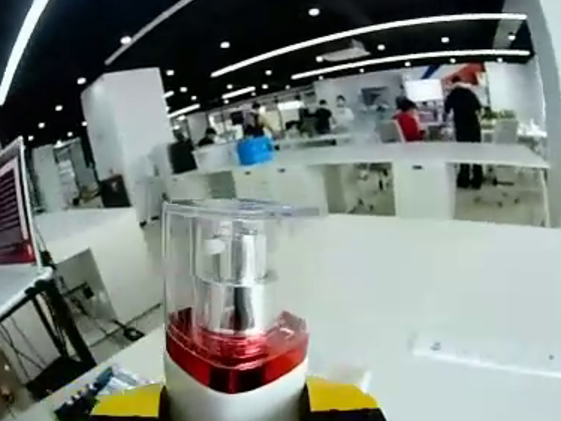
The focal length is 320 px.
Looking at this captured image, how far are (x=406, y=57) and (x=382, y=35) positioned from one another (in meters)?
0.693

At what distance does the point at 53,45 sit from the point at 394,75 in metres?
5.326

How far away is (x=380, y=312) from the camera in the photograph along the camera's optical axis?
0.517 m

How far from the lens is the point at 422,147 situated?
2.675 metres

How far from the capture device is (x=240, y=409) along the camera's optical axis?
78mm

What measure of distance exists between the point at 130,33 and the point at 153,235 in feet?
8.720

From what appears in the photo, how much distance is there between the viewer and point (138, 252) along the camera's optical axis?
6.378 ft

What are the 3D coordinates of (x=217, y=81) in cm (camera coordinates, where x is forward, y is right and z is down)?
(561.7, -111.9, -248.2)

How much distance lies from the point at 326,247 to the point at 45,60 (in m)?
4.142

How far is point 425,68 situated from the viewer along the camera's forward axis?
540.3 centimetres

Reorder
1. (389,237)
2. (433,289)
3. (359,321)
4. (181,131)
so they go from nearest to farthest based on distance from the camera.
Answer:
(359,321) → (433,289) → (389,237) → (181,131)

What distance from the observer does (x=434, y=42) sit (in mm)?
4967

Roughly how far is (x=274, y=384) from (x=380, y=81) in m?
6.043

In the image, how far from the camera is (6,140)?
395.8cm

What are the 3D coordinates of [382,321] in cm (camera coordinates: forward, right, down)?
(49.4, 17.7, 18.1)

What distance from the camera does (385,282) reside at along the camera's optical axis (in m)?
0.613

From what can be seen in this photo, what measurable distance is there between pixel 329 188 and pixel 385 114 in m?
3.011

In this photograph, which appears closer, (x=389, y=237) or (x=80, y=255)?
(x=389, y=237)

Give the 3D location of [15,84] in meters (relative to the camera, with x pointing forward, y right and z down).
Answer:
(2.956, -3.493, -1.900)

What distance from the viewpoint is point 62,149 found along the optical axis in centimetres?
463.5

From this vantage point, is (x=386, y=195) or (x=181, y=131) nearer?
(x=386, y=195)

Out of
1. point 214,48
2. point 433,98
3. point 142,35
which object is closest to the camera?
point 142,35

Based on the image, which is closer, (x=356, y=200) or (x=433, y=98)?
(x=356, y=200)
